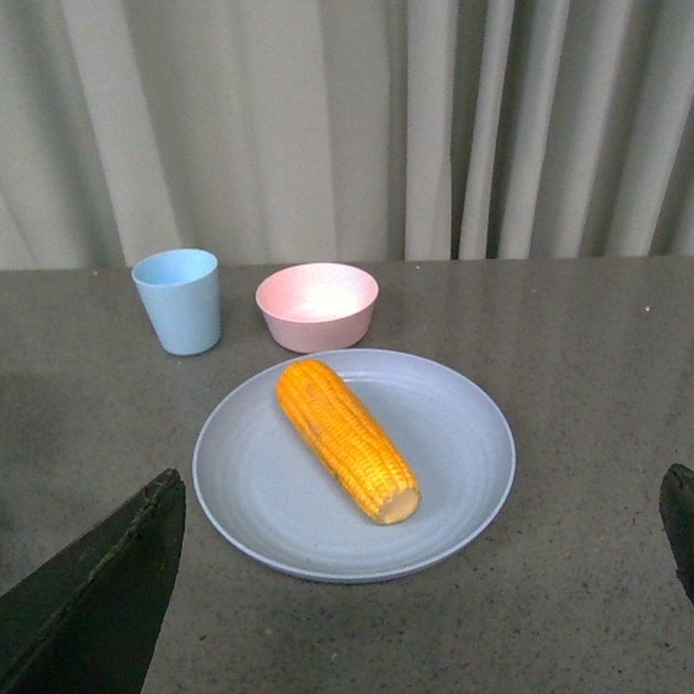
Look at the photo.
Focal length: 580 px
To reach the corn @ (320, 404), the hand has to go left.
To reach the plate @ (268, 495), the hand has to go left.
The remaining forward travel before the fingers are even with the corn @ (320, 404) is 26cm.
Ignoring sideways offset, the plate @ (268, 495) is ahead of the fingertips along the tool axis by 22cm.
To point right at the plate @ (268, 495), the image-frame shift for the gripper is down.
